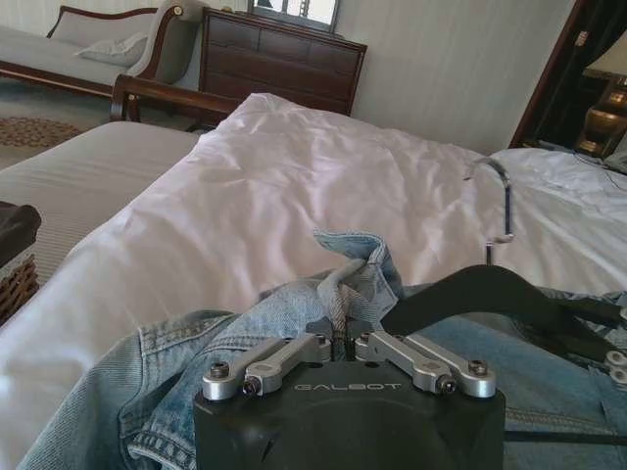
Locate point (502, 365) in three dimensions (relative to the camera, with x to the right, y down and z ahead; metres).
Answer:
(0.192, 0.130, 0.396)

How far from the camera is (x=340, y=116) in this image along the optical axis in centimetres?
146.4

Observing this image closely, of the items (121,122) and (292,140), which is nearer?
(292,140)

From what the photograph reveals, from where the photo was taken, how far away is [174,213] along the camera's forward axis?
493 millimetres

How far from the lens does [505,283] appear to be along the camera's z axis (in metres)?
0.32

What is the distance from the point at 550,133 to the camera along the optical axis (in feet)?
10.89

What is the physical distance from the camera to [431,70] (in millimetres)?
3227

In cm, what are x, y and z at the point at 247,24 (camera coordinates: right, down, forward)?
(-47.1, -148.1, 264.5)

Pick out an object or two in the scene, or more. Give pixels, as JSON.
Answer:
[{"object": "collar", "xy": [340, 294]}]

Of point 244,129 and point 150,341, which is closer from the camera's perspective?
point 150,341

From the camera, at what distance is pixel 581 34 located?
2.96m

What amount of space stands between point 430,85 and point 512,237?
9.590ft

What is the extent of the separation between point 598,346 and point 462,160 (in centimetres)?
116.5

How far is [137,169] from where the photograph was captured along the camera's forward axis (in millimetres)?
1071

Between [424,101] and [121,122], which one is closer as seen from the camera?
[121,122]

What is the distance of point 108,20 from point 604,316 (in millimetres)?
3576

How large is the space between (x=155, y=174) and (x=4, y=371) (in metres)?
0.90

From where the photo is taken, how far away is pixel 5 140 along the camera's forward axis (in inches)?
82.94
